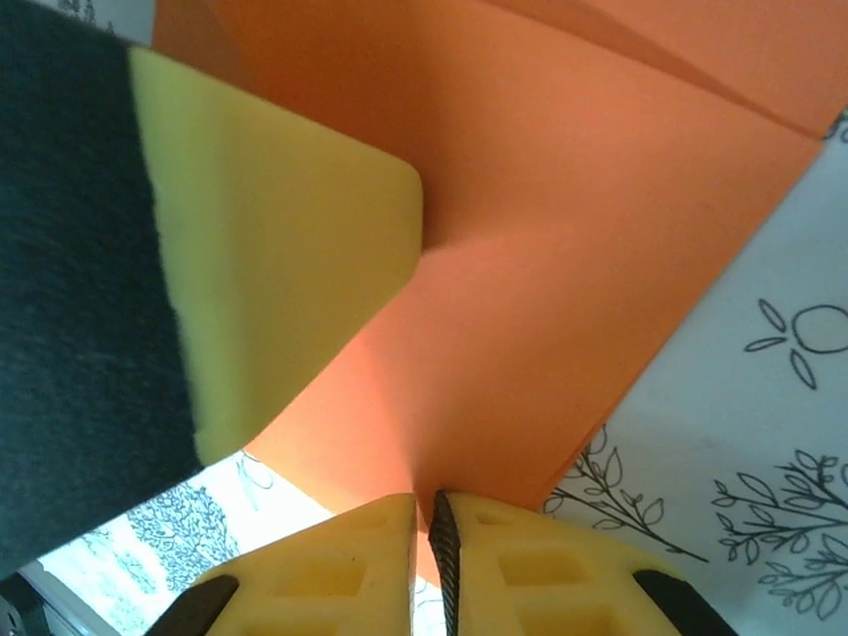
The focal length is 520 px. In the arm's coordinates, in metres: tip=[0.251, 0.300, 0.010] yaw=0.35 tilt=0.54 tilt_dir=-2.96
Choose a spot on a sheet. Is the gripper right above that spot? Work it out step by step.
Sheet: at (571, 265)
Where the gripper would land: (434, 514)
Offset right in the picture ≈ 0.021 m
Offset up in the picture ≈ 0.049 m
Picture right, in the arm's axes = (cos(yaw), sin(yaw)) = (cos(0.35), sin(0.35)) = (0.939, 0.343)
Picture up, in the arm's axes = (-sin(yaw), cos(yaw)) = (-0.343, 0.939)
Move = offset right * picture right + offset up * picture up = 0.021 * (0.939, 0.343) + 0.049 * (-0.343, 0.939) = (0.003, 0.053) m
Target = tip + move = (0.251, 0.300) + (0.003, 0.053) = (0.254, 0.353) m
Distance to move = sqrt(0.003^2 + 0.053^2) = 0.053 m
Lined up (within 0.02 m)? 0.053 >= 0.02, so no
